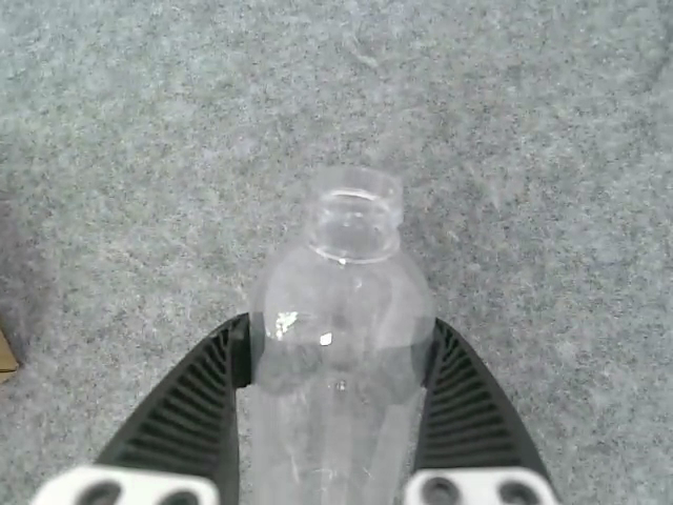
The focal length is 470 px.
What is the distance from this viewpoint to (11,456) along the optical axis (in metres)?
0.212

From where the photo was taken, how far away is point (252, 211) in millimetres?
235

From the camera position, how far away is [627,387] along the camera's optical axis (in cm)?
20.9

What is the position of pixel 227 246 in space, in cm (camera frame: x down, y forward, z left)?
(-0.3, 23.1, 5.8)

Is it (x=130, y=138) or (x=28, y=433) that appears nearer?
(x=28, y=433)

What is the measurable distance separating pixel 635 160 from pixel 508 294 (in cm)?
9.4

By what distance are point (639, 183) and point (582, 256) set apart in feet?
0.157

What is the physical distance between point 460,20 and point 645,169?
12.3cm

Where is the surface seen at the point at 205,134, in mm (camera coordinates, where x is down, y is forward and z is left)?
(-62, 247, 73)

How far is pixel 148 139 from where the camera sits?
24.8 cm

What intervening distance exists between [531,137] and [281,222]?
0.436ft

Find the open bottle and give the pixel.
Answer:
(345, 264)

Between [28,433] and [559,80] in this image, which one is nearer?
[28,433]

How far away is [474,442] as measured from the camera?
86 millimetres

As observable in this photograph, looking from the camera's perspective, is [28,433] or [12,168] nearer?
[28,433]

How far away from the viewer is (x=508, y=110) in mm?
244

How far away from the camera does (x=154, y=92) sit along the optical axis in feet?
0.836

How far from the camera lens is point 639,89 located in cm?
24.3
